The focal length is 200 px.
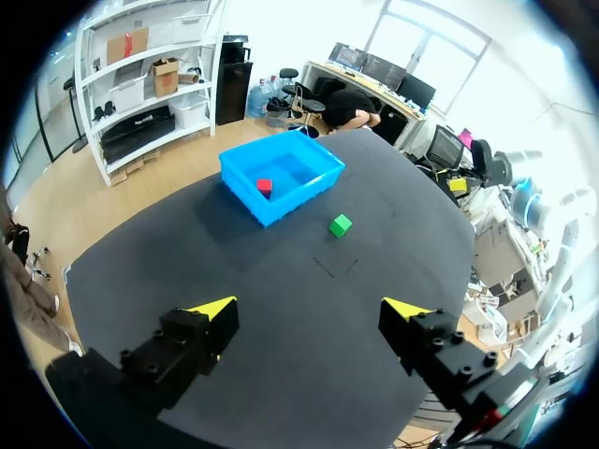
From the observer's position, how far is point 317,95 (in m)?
2.370

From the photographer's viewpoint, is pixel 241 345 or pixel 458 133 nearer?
pixel 241 345

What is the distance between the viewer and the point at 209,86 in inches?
44.19

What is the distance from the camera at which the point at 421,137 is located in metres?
2.421

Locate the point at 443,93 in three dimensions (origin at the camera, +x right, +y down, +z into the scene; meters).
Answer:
(2.004, -2.026, 1.881)

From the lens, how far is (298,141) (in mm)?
474

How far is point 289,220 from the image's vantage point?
1.272ft

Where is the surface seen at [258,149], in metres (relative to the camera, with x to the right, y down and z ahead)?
(-0.112, -0.179, 0.406)

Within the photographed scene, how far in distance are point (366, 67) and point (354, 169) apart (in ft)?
8.327

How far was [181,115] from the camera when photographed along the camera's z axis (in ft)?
3.890

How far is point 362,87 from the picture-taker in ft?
6.118

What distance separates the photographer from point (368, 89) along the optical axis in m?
1.843

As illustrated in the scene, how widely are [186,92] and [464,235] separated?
190.2cm

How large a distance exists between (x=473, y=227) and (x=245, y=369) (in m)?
0.947

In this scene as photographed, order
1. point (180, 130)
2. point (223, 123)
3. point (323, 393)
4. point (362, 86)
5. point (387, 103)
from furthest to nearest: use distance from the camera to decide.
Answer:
point (387, 103)
point (362, 86)
point (223, 123)
point (180, 130)
point (323, 393)

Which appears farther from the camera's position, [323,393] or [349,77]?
[349,77]

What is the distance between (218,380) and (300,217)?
0.331 metres

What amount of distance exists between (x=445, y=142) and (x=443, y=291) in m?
1.812

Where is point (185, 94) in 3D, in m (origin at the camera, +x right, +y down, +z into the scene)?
(-1.147, -1.262, 1.245)

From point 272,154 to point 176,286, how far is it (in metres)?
0.364

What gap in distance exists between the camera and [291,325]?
0.904ft

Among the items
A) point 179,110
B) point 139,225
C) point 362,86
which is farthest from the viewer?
point 362,86

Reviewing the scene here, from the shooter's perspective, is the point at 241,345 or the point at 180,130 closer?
the point at 241,345
